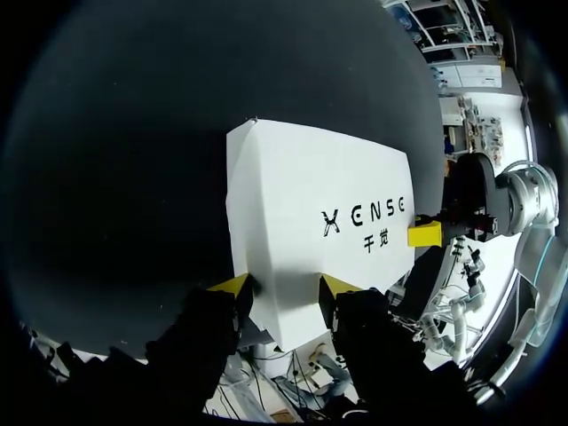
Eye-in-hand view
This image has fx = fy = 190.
Let me know how far beyond the point at (373, 129) the point at (299, 360) sits along the viewing direction. (Unit: centimeters) No need to be exact. Tell me briefly.
121 cm farther.
How distant is the point at (274, 75) from the point at (241, 219) (centimeters)? No need to be exact. Tell me briefly.
12 cm
Looking at this photo, what's the depth of the point at (243, 295) (centimeters)? No need to be exact. Tell me briefly.
Somewhere near 10 cm.
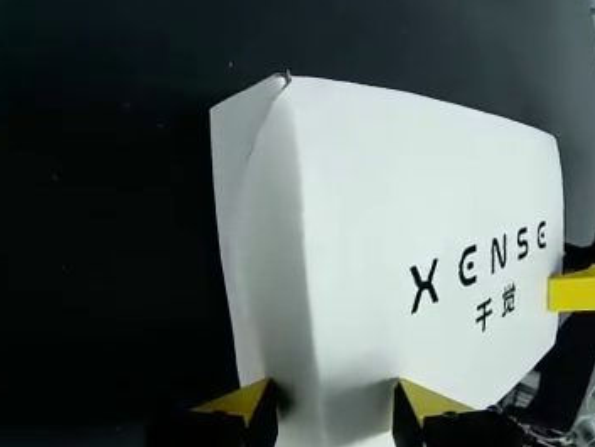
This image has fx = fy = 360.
Let me know how far beyond the point at (420, 117) the point at (513, 171) sits along the viewing direction. (Unit: centimeters) No need to be exact. Tell me briefly.
4 cm farther.
How distant is the point at (273, 108) from the point at (546, 123) (centimeters)? No need to be exact. Tell me briefly.
29 cm
Looking at this photo, what's the depth of the point at (339, 86) (centimeters)? No need to be exact. Tell me briefly.
Somewhere near 9 cm.
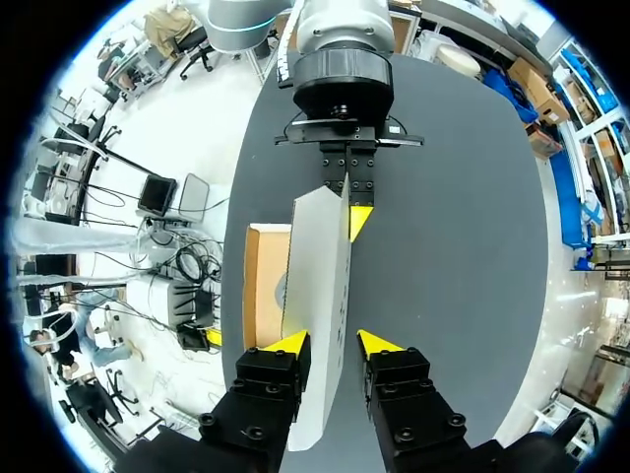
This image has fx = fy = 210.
Let me know how far beyond the point at (446, 145) the point at (190, 171) sits along the viewing direction. (Unit: centimeters) No need to be exact. Tell me briefly.
80 cm farther.
How distant is the point at (446, 145) from the point at (275, 370) (centimeters)? No need to be exact. Tell me briefly.
42 cm
Looking at this photo, what's the depth of the point at (216, 371) (centimeters)? No need to be exact. Tell me briefly.
Somewhere near 106 cm.
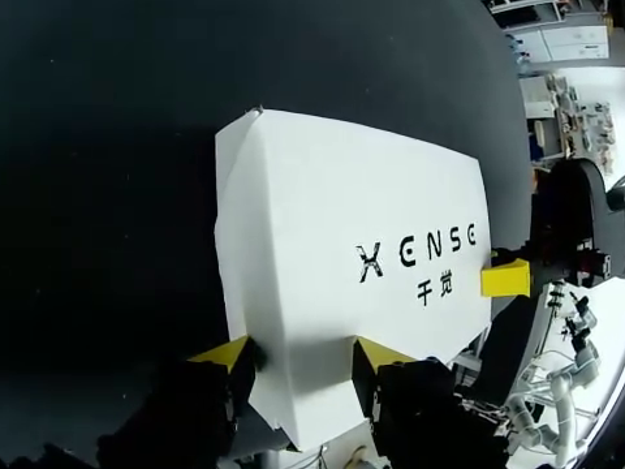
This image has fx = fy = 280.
How distant is the point at (171, 103) from the point at (470, 110) (centimeters)? No need to be exact. Tell me briefly.
32 cm
Looking at this photo, what's the depth of the point at (120, 140) (centimeters)? No need to be exact. Tell me briefly.
Somewhere near 10 cm.
